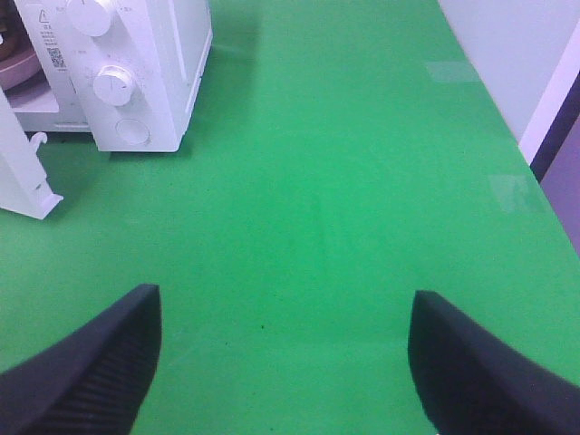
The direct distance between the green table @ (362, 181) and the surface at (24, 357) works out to 0.36 m.
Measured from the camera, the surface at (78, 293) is 0.41 m away.
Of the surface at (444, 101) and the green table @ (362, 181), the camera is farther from the surface at (444, 101).
